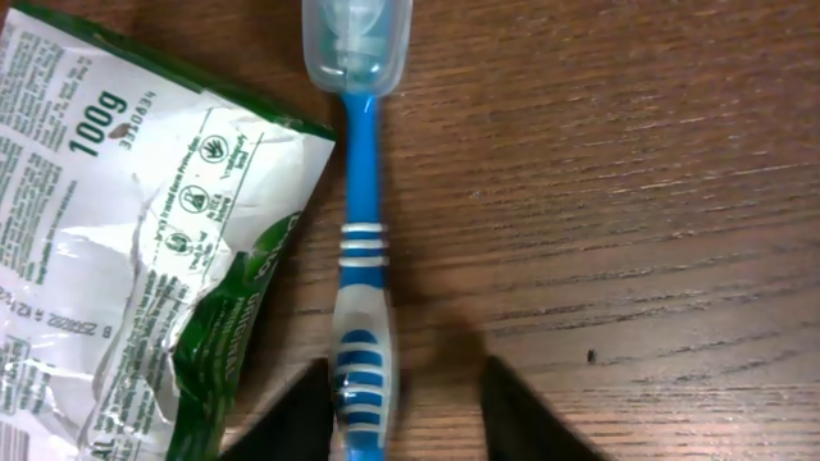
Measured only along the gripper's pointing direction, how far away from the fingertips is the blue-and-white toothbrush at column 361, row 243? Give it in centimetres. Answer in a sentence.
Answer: In the pointing direction, the distance still to close between the jaws and the blue-and-white toothbrush at column 361, row 243 is 0.7 centimetres.
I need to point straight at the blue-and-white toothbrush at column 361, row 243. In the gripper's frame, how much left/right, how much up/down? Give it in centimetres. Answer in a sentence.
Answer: The in-plane displacement from the gripper axis to the blue-and-white toothbrush at column 361, row 243 amounts to 1.0 centimetres to the left and 3.1 centimetres up.
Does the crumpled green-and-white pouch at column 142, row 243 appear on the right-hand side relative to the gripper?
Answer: no
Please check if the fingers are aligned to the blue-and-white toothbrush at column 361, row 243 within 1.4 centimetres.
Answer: no
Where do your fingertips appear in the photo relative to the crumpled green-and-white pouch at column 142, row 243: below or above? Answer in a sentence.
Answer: In the photo, the fingertips are below the crumpled green-and-white pouch at column 142, row 243.
